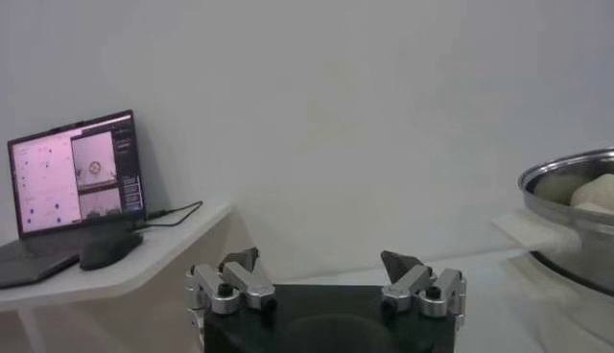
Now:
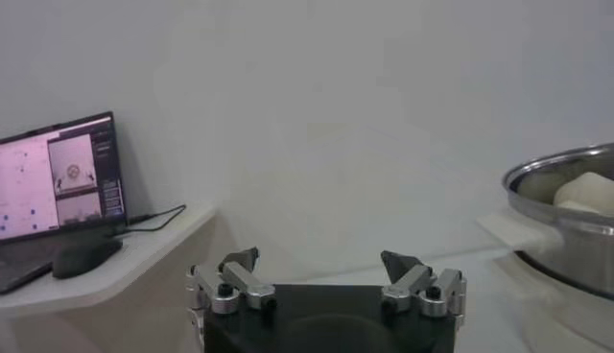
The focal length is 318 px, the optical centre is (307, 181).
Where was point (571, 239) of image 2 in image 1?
[588, 240]
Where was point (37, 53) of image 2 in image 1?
[62, 53]
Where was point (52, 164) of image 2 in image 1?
[75, 160]
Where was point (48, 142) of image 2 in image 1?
[71, 139]
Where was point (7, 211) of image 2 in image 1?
[32, 205]
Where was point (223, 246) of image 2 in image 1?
[238, 241]
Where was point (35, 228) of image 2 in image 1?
[59, 222]
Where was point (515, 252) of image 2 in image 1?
[531, 253]
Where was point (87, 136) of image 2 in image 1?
[108, 134]
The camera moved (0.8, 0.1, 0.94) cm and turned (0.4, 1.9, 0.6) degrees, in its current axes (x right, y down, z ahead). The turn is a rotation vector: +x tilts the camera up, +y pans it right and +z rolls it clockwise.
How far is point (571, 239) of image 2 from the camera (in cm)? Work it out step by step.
Same point in image 1: (588, 240)
Lens distortion: small
Without the rotation = (588, 240) rotated by (-0.4, -1.9, -0.6) degrees = (571, 238)
Parallax in y = 238 − 239 = -1 px, too small to triangulate
Estimated depth ≈ 26.7 cm
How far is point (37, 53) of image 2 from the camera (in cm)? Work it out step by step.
Same point in image 1: (62, 53)
Lens distortion: small
Without the rotation = (62, 53) rotated by (-0.4, -1.9, -0.6) degrees = (44, 55)
Parallax in x = 44 − 37 = 7 px, too small to triangulate
Estimated depth ≈ 69.5 cm
